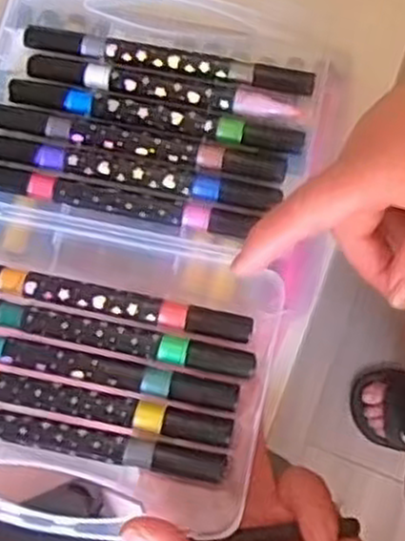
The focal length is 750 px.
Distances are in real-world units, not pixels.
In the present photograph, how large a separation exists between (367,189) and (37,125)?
17.8cm

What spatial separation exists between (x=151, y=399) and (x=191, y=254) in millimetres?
66

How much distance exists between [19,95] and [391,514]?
88.6 cm

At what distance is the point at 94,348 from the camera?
0.345 meters

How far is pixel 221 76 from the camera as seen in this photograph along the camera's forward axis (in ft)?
1.182

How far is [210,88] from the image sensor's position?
1.174ft

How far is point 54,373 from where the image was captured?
34.3cm

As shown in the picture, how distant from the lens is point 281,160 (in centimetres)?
35.6

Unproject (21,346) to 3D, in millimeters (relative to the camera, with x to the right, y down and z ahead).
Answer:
(-79, 32, 346)

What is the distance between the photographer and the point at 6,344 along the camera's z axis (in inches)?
13.68

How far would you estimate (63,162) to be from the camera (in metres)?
0.363

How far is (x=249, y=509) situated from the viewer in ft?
1.157

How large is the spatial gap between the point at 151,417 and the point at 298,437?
30.47 inches

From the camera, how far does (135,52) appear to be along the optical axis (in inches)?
14.32

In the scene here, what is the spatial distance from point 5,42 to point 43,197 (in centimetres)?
8.4

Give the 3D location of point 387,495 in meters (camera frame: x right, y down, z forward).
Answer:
(0.258, 0.308, 1.077)

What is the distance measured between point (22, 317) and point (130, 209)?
68 millimetres

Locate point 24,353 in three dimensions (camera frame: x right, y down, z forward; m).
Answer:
(-0.077, 0.035, 0.346)
